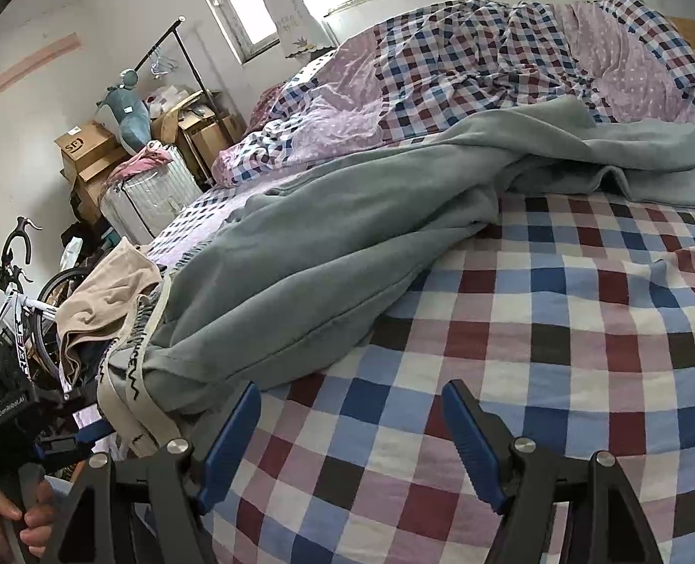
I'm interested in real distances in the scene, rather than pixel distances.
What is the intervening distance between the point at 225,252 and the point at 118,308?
314mm

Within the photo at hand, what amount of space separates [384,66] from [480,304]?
775mm

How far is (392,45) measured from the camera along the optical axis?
0.67 meters

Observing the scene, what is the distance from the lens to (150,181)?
112.7 centimetres

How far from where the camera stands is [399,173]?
0.23 metres

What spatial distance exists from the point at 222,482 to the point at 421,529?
97mm

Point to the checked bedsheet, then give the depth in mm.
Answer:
(580, 356), 128 mm

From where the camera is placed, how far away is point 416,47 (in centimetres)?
62.4

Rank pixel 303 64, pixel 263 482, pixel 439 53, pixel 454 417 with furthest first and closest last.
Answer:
pixel 303 64 → pixel 439 53 → pixel 263 482 → pixel 454 417

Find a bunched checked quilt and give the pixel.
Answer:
(506, 60)

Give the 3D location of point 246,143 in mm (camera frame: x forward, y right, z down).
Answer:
(847, -314, -437)

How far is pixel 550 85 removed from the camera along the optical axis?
0.46 metres

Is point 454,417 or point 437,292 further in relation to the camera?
point 437,292

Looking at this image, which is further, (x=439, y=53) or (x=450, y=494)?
(x=439, y=53)

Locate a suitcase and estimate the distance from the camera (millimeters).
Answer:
[150,198], 1137 millimeters

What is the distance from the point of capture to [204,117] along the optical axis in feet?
4.35

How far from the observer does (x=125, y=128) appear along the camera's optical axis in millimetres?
1124

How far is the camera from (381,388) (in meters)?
0.17

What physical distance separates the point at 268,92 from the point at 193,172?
0.56 metres

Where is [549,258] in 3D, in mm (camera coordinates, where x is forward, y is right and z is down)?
(184, 145, -19)

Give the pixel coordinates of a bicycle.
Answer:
(16, 306)
